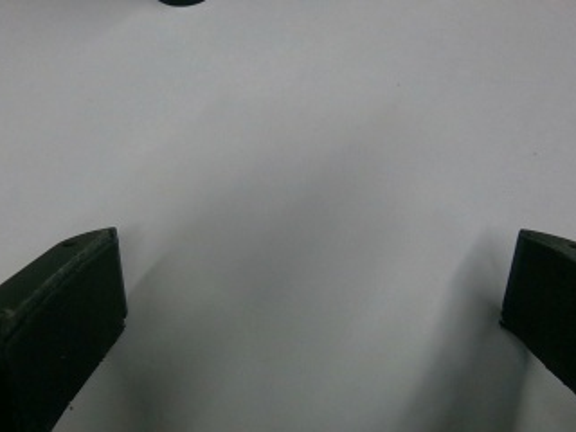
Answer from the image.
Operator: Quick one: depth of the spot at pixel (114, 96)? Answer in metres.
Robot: 0.132
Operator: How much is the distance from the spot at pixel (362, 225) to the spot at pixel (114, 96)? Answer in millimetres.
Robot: 95
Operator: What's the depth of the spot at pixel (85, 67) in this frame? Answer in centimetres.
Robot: 13.8
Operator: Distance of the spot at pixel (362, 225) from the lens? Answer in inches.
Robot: 4.5
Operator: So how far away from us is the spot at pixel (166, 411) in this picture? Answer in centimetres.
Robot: 9.4
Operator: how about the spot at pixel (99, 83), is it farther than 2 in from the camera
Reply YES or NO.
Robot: YES
